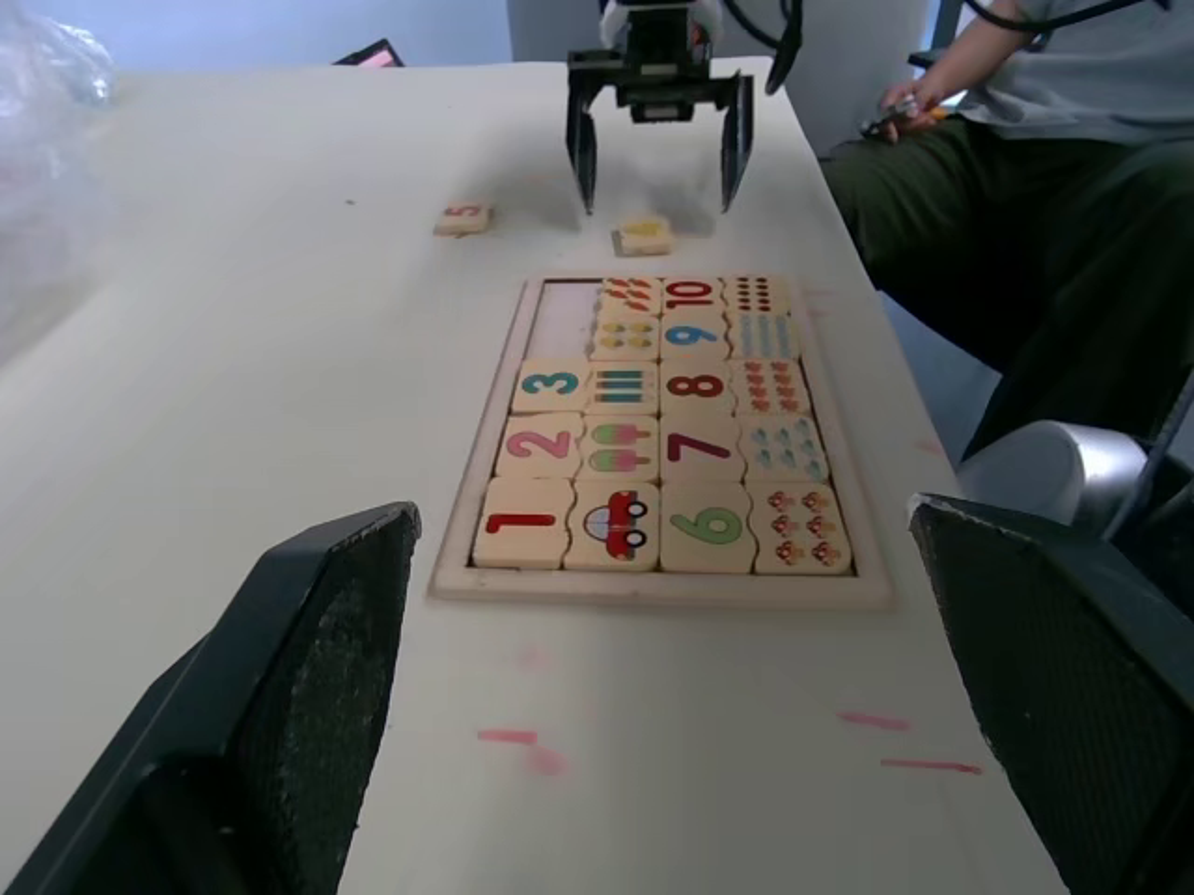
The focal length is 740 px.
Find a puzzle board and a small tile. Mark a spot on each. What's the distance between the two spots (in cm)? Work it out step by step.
Puzzle board: at (661, 461), depth: about 25.2 cm
Small tile: at (616, 513), depth: about 23.5 cm
Gap across the image: about 2.3 cm
Depth gap = 25.2 - 23.5 = 1.7 cm
Total distance = sqrt(gap across the image^2 + depth gap^2) = sqrt(2.3^2 + 1.7^2) = 2.9 cm
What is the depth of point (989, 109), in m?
1.003
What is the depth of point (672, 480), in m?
0.245
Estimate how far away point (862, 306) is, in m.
0.336
